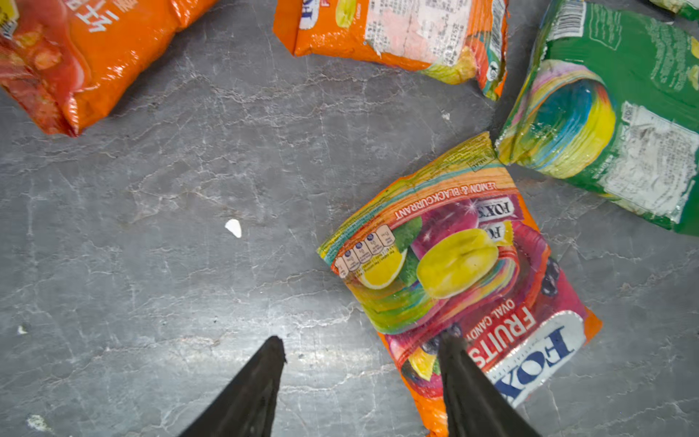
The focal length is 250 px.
If a bug swapped left and right in a detector, which object would it wrongly call the right one, the orange chip packet located at <76, 47> or the multicoloured packet located at <442, 261>?
(1) the multicoloured packet
(2) the orange chip packet
2
Sliding a ruler held flat across the picture from its top edge downward, which of the orange chip packet located at <76, 47> or the multicoloured packet located at <442, 261> does the ruler reach first?
(1) the multicoloured packet
(2) the orange chip packet
2
Should an alarm that triggers when the orange chip packet located at <76, 47> is right of the gripper in the camera view stay silent?
(1) no
(2) yes
2
